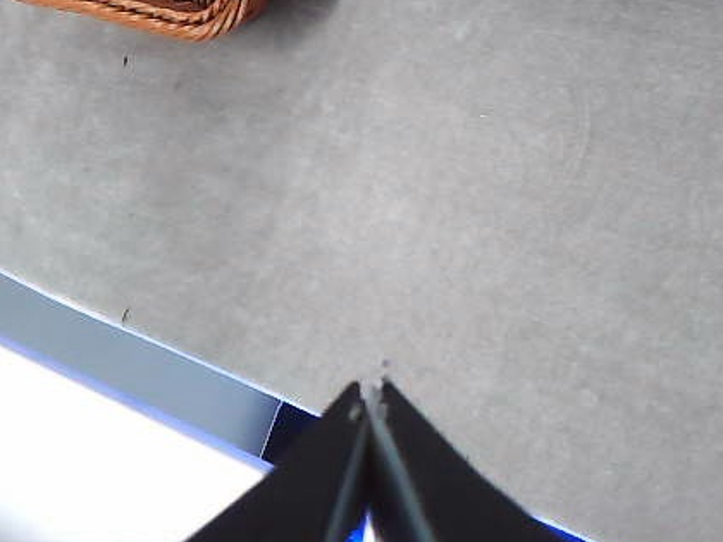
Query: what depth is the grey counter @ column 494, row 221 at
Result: about 15.1 inches
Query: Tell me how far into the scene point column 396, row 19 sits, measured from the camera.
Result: about 16.4 inches
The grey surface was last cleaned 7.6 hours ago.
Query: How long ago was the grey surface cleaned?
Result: It was last cleaned 7.6 hours ago.
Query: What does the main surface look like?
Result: It is a flat, mottled grey surface with a few small dark marks.
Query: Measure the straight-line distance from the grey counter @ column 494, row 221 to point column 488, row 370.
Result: about 2.9 inches
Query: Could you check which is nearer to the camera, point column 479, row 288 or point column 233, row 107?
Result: point column 479, row 288
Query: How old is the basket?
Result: Can't tell from the photo.
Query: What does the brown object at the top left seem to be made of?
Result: Woven wicker or a similar material.
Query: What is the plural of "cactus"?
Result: Cacti or cactuses.
